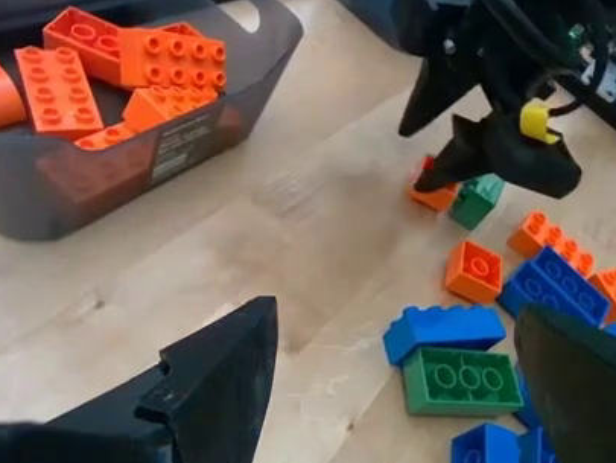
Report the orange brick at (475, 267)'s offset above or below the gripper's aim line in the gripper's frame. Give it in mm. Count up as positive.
-77
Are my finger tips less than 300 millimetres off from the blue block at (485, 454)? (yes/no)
Yes
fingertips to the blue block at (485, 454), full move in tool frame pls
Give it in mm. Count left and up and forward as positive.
-56, -127, 96
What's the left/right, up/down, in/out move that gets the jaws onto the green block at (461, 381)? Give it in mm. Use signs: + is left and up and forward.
-50, -111, 133
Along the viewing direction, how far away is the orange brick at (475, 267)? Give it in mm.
337
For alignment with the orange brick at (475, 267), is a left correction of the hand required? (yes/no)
No
